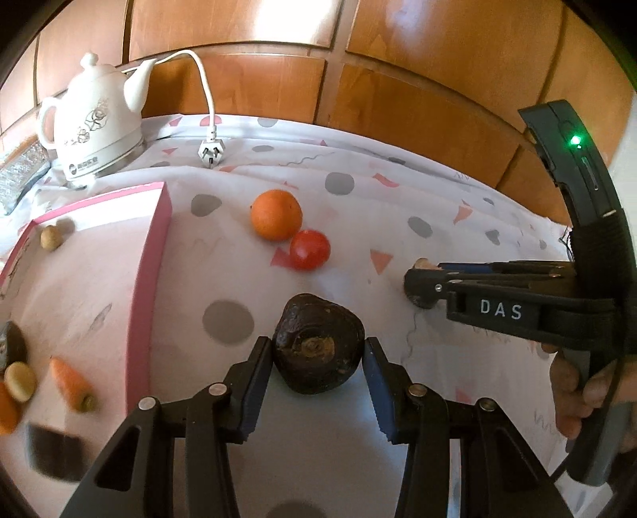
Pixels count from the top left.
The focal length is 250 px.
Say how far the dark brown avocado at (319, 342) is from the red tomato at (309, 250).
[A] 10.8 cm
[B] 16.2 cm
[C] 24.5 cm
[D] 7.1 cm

[D]

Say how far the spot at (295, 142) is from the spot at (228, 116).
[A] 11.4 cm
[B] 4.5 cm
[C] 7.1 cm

[A]

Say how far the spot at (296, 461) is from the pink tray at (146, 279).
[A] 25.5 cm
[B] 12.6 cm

[B]

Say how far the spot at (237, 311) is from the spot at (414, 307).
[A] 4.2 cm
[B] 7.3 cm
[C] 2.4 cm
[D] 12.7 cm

[D]

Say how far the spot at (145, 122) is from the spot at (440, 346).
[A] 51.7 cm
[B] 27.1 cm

[A]

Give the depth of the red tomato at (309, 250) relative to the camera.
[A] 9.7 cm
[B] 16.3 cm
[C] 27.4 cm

[B]

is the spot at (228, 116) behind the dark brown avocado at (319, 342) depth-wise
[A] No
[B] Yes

[B]

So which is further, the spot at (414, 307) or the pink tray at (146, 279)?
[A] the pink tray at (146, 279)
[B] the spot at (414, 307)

[B]

